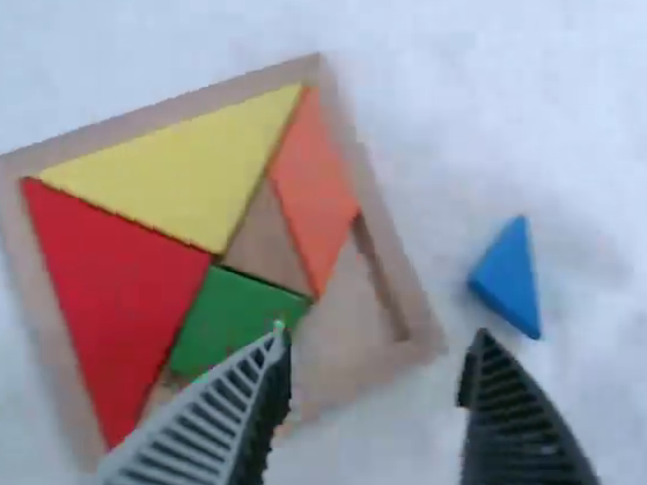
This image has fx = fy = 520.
Operator: Which of the spot at pixel (x=501, y=447) and the spot at pixel (x=177, y=147) is at the front, depth-wise? Answer in JSON.
Robot: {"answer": "spot at pixel (x=501, y=447)"}
Operator: Which of the spot at pixel (x=145, y=441) and the spot at pixel (x=63, y=430) is at the front, depth-wise? Answer in JSON.
Robot: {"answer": "spot at pixel (x=145, y=441)"}
Operator: How far away does the spot at pixel (x=29, y=440) sit from the point where this was shot? (Unit: mm) Answer in JSON.
Robot: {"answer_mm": 166}
Operator: how far the spot at pixel (x=67, y=336) from the spot at pixel (x=145, y=441)
(Unit: mm) Answer in JSON.
Robot: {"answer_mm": 93}
Operator: How far does the camera sit from the spot at pixel (x=67, y=336)? (Unit: mm) Answer in JSON.
Robot: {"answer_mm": 165}
Operator: The spot at pixel (x=177, y=147) is how far from the spot at pixel (x=501, y=447)? (Unit: mm) Answer in JSON.
Robot: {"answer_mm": 138}
